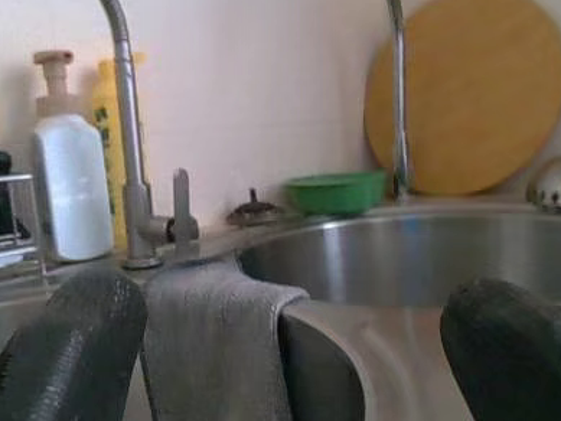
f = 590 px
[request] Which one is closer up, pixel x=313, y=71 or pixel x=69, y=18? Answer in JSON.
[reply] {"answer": "pixel x=69, y=18"}
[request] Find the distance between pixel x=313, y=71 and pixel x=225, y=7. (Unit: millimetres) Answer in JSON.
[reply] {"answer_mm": 171}
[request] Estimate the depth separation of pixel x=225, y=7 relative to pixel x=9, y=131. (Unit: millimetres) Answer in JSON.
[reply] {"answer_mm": 190}
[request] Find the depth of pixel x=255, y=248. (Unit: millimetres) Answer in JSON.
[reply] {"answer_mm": 614}
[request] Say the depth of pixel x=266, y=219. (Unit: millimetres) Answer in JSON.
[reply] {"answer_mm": 719}
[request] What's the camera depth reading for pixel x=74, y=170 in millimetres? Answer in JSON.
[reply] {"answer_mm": 533}
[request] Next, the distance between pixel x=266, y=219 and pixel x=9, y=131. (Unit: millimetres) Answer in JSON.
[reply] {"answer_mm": 305}
